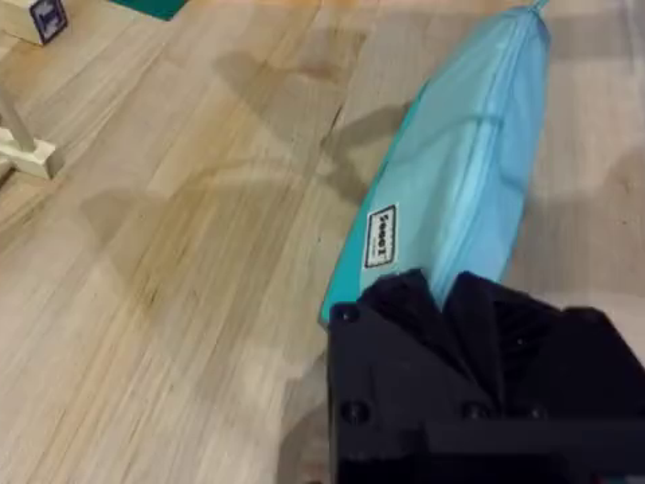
**Which is farther from the spot the photo was taken from, the spot at (280, 399) or the spot at (335, 171)?**
spot at (335, 171)

**What's the distance to the spot at (168, 188) from the camera position, in mm?**
295

**The spot at (327, 225) is how far from the camera, in mm?**
296

